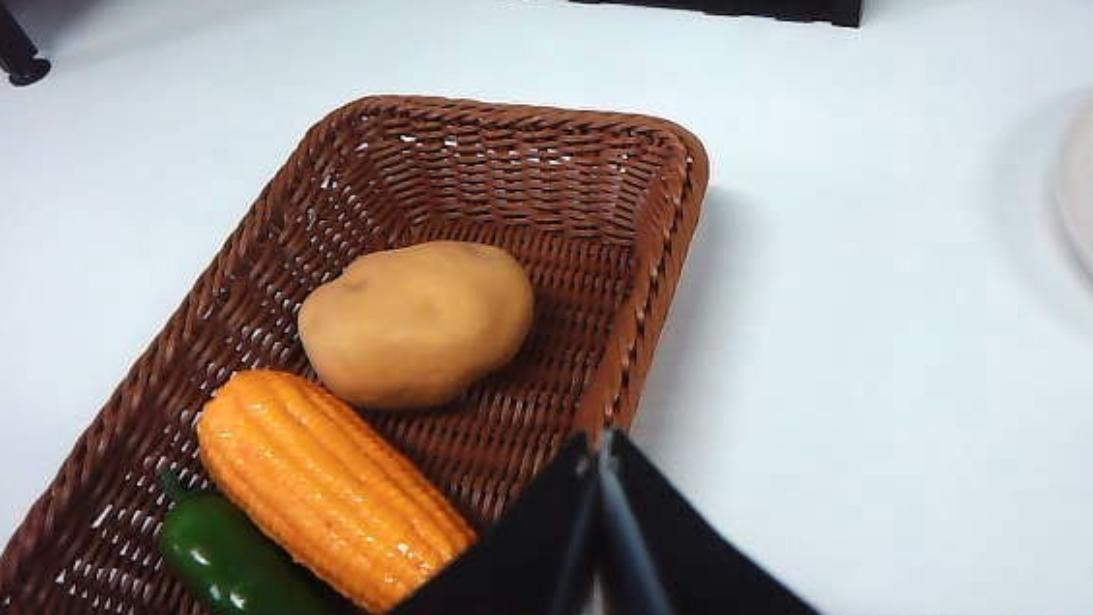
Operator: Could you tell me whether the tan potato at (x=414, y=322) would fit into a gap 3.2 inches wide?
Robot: yes
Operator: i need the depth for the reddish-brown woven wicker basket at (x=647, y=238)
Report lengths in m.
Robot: 0.369 meters
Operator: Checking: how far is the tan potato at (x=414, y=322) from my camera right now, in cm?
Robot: 32.8 centimeters
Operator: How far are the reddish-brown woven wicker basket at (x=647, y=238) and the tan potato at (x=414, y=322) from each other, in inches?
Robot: 4.1 inches
